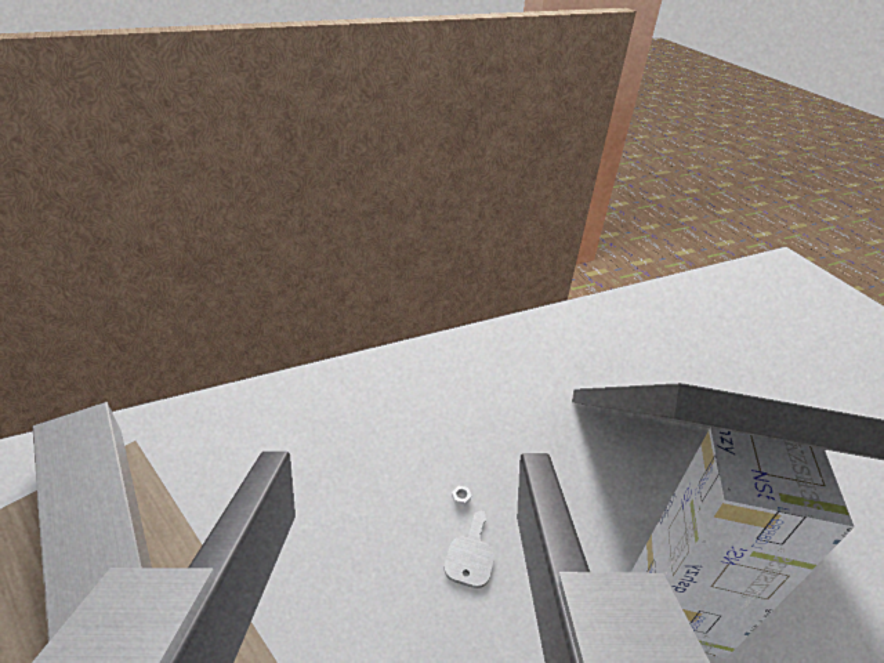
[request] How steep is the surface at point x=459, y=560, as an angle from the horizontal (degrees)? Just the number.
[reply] 0
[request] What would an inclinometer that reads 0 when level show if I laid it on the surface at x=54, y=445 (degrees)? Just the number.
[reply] 0
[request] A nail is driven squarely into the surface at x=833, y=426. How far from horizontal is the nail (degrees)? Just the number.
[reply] 46
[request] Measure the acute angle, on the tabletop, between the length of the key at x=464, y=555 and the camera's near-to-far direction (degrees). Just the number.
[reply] 14
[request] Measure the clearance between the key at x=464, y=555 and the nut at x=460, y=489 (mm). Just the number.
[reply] 8
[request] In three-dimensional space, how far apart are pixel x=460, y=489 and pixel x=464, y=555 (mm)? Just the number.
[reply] 39
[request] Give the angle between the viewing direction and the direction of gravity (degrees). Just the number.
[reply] 50
